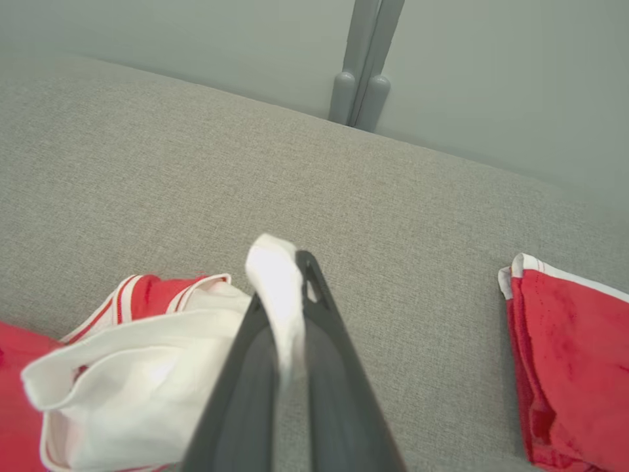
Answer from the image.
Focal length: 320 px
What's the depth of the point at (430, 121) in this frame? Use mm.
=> About 623 mm
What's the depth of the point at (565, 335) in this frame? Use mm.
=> About 247 mm
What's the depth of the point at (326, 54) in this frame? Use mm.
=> About 555 mm
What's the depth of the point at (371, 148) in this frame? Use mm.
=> About 349 mm
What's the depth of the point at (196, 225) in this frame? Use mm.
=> About 270 mm
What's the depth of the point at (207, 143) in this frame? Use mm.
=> About 315 mm
